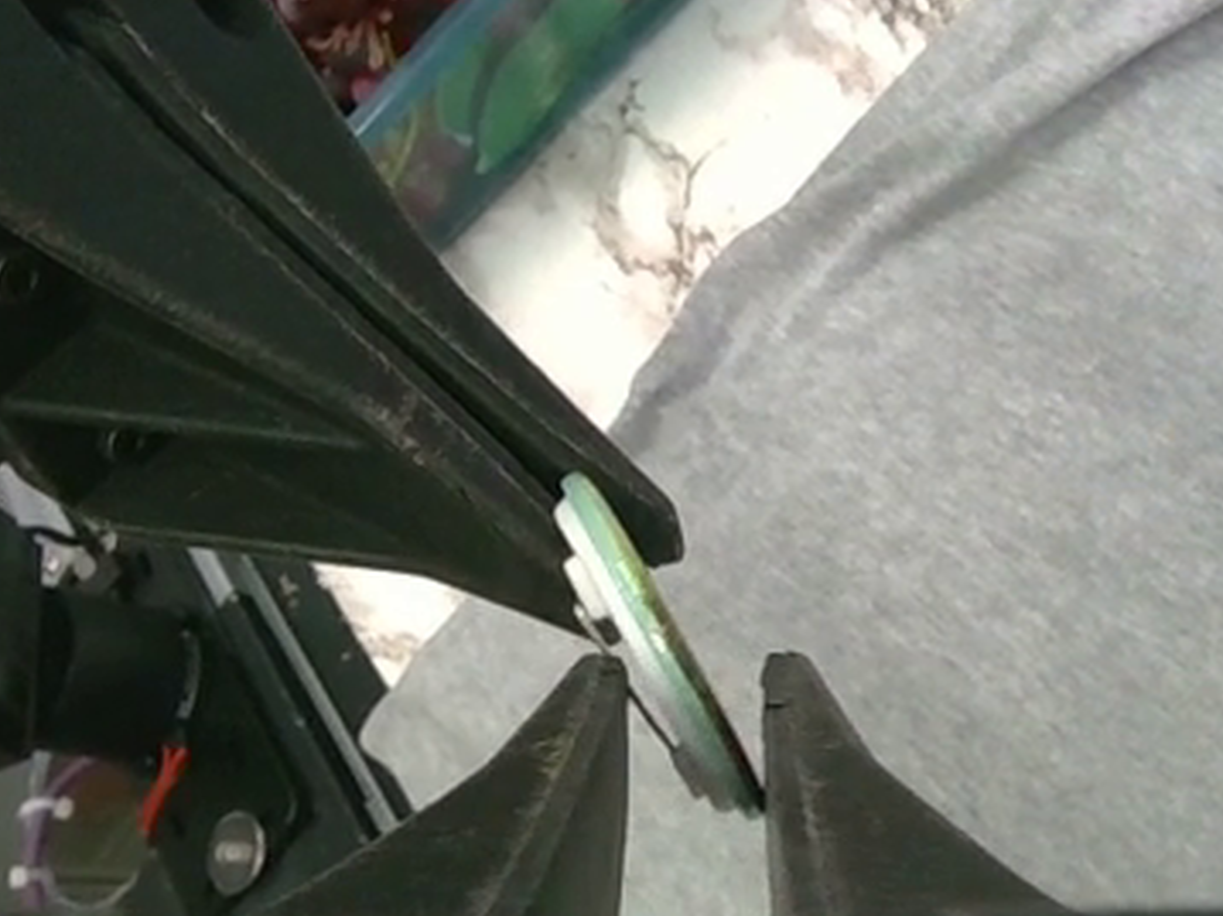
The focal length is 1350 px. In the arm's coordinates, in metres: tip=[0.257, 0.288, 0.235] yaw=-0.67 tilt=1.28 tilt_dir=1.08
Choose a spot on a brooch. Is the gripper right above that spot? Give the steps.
Brooch: at (657, 634)
Where the gripper would land: (692, 687)
Gap right in the image ≈ 0.000 m
Gap up in the image ≈ 0.004 m
Image right, in the arm's axes = (cos(yaw), sin(yaw)) = (cos(-0.67), sin(-0.67)) = (0.784, -0.621)
Image up, in the arm's axes = (-sin(yaw), cos(yaw)) = (0.621, 0.784)
Move = gap right × image right + gap up × image up = 0.000 × (0.784, -0.621) + 0.004 × (0.621, 0.784) = (0.002, 0.003) m
Target = tip + move = (0.257, 0.288) + (0.002, 0.003) = (0.259, 0.291) m
Length of the move = √(0.002² + 0.003²) = 0.004 m
Lined up (within 0.02 m)? 0.004 < 0.02, so yes
